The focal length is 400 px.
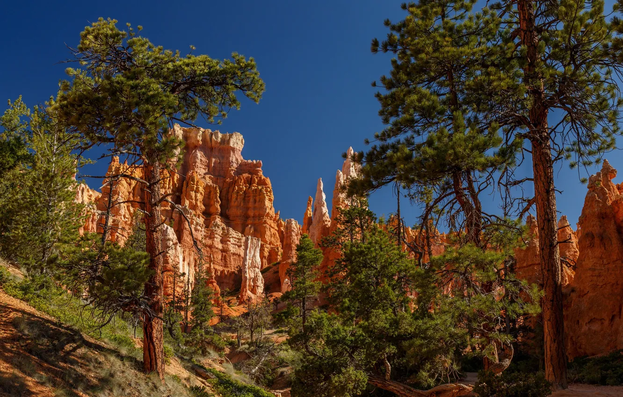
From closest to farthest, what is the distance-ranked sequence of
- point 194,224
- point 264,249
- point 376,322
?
1. point 376,322
2. point 194,224
3. point 264,249

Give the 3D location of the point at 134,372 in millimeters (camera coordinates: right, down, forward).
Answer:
(-4666, 4580, 10586)

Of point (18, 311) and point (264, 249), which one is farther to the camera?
point (264, 249)

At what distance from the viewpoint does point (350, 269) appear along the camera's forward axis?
22609mm

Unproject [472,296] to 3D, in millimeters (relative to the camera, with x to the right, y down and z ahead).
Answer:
(3503, 2147, 8758)

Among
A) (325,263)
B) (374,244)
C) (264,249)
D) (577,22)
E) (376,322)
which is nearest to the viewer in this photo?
(577,22)

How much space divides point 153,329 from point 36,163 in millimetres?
14330

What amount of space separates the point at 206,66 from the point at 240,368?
21369mm

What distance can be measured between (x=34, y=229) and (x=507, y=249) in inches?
767

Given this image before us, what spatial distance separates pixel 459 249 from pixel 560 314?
244 centimetres

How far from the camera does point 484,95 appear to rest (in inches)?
346

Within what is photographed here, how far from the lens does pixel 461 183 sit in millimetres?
9383

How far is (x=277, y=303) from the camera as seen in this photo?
47469mm

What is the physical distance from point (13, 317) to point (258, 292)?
48.2 m

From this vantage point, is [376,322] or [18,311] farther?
[376,322]

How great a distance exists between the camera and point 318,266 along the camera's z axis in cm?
4903

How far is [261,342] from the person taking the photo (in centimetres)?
3189

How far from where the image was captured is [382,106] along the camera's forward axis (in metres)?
10.4

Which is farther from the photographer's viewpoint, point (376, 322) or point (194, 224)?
point (194, 224)

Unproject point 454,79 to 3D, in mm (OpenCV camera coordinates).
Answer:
(3536, -2936, 9906)

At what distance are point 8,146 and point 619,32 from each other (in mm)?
28927

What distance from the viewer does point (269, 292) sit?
6056cm

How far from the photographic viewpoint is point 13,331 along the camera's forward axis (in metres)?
9.70
